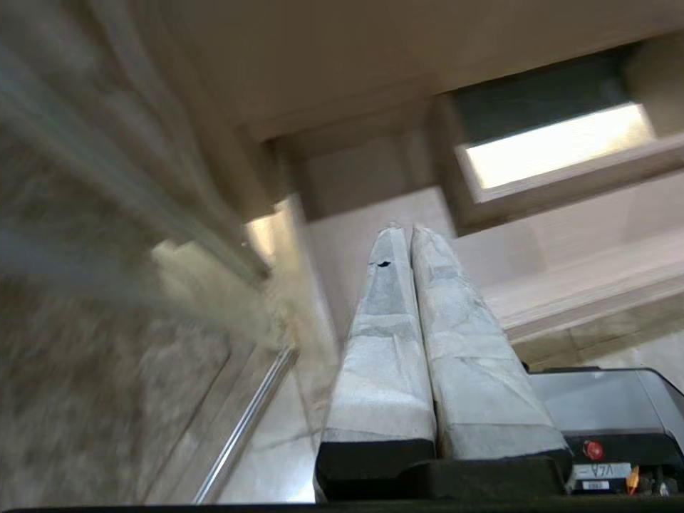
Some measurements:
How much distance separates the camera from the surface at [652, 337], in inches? Somewhere near 35.5 in.
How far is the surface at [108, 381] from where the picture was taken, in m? 0.903 m or so.
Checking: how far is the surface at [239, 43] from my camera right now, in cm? Around 41.5 cm.
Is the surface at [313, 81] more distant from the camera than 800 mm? No.
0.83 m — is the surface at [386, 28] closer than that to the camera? Yes.
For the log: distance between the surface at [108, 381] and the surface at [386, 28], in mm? Close to 822 mm.
